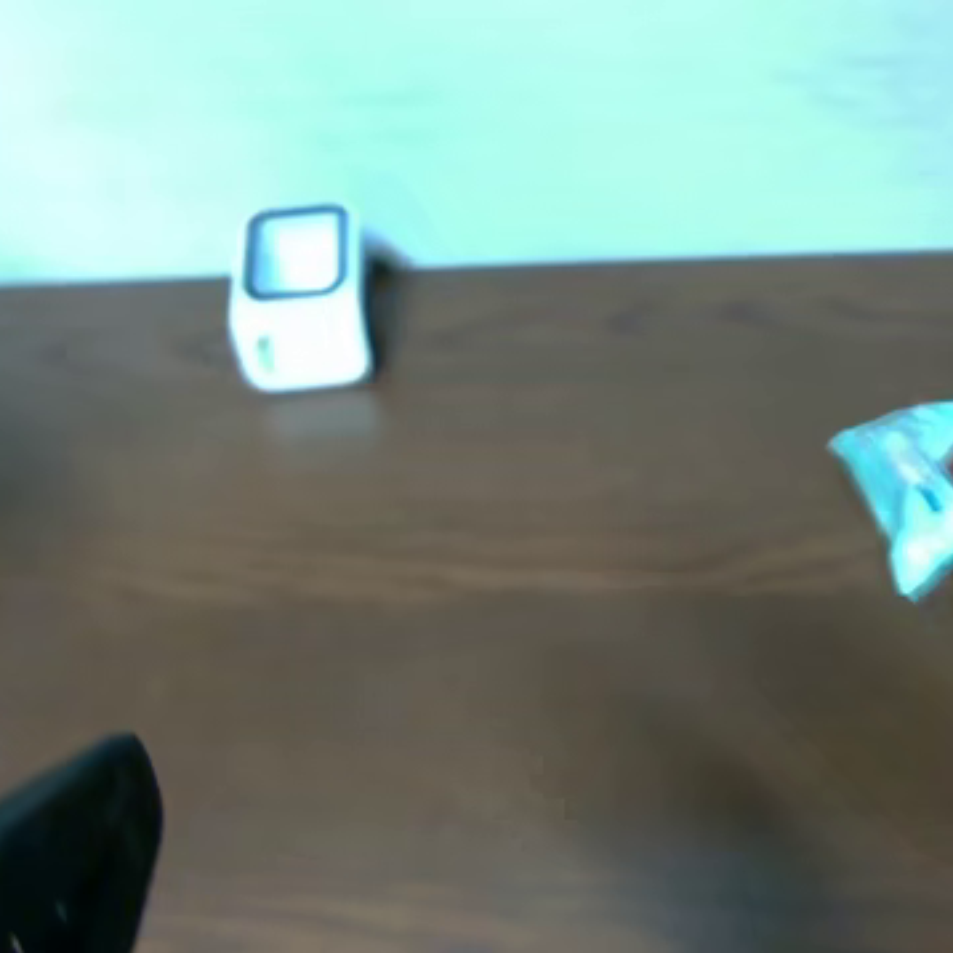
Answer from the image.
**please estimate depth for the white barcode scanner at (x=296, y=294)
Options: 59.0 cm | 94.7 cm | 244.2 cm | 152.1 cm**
59.0 cm

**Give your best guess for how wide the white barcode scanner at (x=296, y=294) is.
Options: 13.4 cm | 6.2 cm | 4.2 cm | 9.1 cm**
9.1 cm

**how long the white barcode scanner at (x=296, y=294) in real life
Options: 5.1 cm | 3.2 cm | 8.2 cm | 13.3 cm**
13.3 cm

